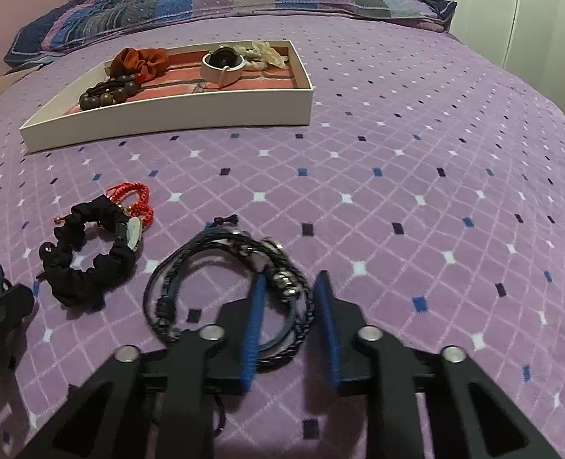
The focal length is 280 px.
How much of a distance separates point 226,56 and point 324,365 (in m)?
0.367

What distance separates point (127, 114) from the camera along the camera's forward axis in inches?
8.22

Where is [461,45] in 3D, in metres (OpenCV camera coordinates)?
(0.670, -0.673, 0.717)

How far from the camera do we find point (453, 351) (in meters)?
0.063

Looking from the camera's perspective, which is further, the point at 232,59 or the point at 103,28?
the point at 103,28

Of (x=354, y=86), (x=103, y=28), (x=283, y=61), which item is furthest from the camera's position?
(x=103, y=28)

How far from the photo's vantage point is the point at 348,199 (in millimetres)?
168

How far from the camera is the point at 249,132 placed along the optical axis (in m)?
0.221

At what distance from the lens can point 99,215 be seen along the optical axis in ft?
0.443

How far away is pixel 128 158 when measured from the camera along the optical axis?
0.196 meters

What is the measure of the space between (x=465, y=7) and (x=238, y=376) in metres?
1.487

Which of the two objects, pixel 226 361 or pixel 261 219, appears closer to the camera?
pixel 226 361

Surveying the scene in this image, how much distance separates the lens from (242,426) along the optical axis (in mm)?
87

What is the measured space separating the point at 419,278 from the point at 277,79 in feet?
0.957

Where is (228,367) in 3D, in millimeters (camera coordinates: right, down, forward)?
(-14, 37, 67)

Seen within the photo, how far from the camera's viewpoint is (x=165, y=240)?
14.3 cm

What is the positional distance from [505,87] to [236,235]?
653mm
